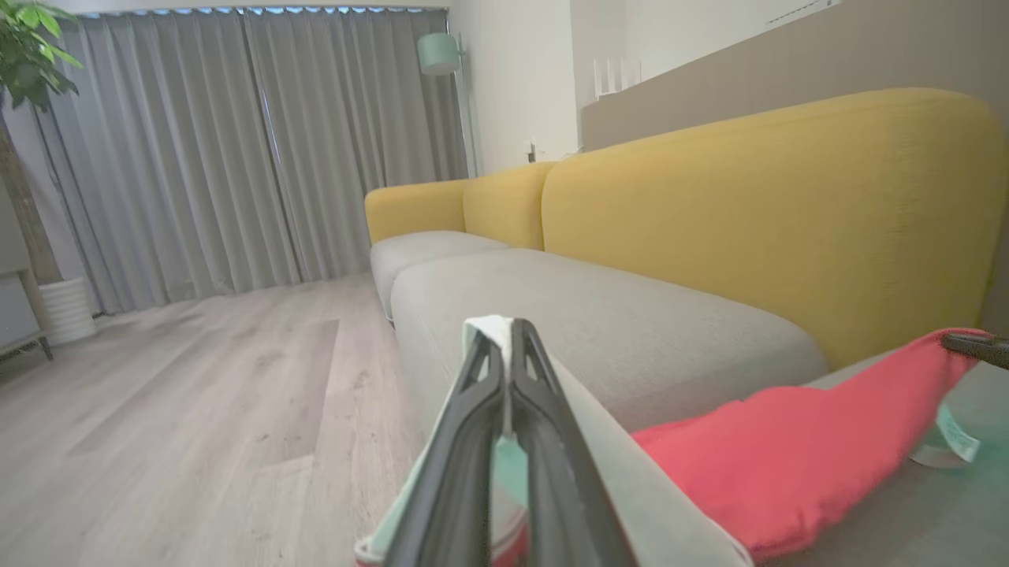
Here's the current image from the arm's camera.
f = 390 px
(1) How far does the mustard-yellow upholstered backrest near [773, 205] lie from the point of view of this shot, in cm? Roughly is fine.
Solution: 64 cm
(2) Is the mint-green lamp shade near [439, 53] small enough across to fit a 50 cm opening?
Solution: yep
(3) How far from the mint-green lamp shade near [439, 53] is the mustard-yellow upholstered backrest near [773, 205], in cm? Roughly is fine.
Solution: 274 cm
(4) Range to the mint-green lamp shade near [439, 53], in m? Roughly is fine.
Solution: 2.68 m
